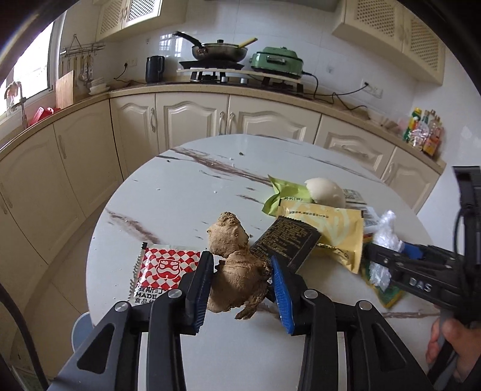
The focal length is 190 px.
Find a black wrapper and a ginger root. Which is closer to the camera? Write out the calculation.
Black wrapper: pixel (286, 245), depth ≈ 21.3 cm
Ginger root: pixel (236, 268), depth ≈ 10.7 cm
Depths: 10.7 < 21.3
Closer: ginger root
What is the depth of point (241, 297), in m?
0.103
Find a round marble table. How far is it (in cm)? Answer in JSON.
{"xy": [180, 192], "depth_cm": 30.0}
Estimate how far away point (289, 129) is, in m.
0.675
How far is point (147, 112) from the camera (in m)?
0.740
